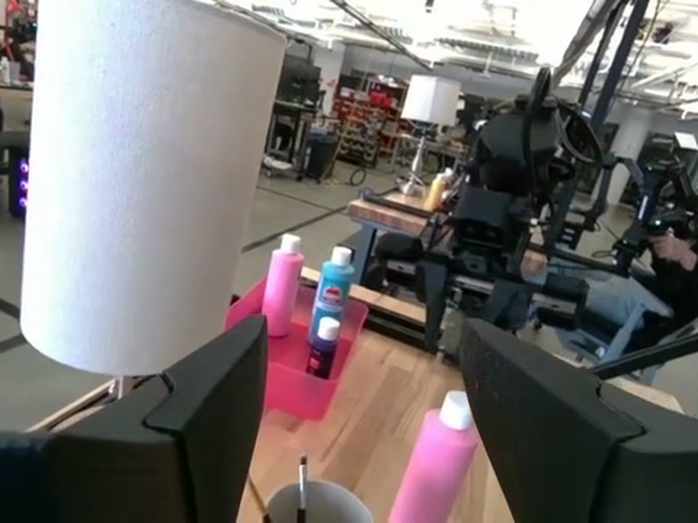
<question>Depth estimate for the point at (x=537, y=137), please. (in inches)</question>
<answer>16.2 inches.</answer>
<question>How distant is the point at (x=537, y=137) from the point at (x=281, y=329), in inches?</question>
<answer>18.7 inches.</answer>
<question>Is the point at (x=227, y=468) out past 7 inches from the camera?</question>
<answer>No.</answer>
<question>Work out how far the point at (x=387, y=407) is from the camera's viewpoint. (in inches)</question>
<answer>25.5 inches.</answer>
